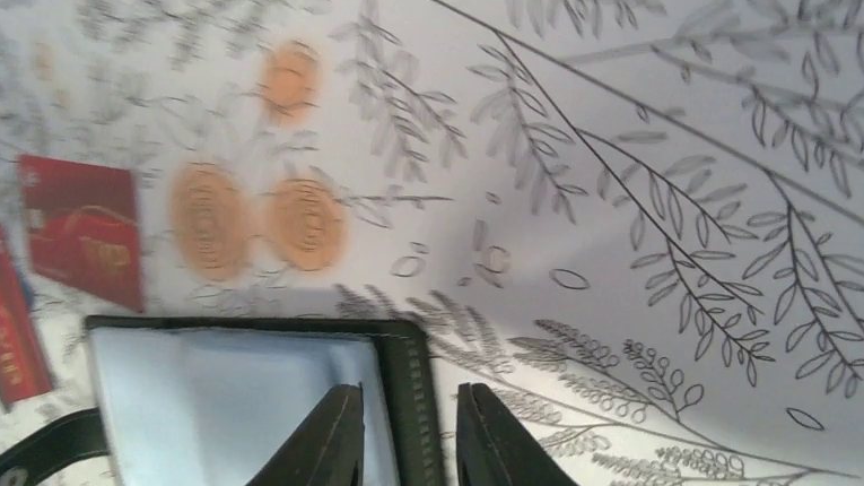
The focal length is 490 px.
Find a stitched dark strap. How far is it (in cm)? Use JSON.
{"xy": [67, 442], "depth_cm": 19.5}
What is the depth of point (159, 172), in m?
0.164
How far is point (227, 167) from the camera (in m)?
0.148
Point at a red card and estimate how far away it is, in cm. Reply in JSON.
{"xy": [79, 204], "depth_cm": 19.2}
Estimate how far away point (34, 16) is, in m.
0.187
